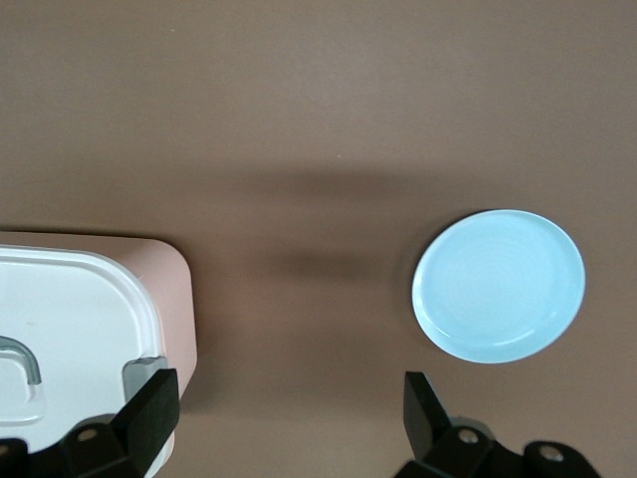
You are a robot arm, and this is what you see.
Seen from the camera, of the point at (x=31, y=441) and the point at (x=573, y=380) the further one is the point at (x=573, y=380).
The point at (x=205, y=166) is at a depth of 431 mm.
Looking through the camera, the point at (x=461, y=378) is about 480 mm away.
The range from the camera to the point at (x=288, y=339) is 485 mm.
The point at (x=324, y=369) sits 493 mm from the camera.
Going straight from the point at (x=461, y=378) to the point at (x=205, y=166) covers 402 mm.
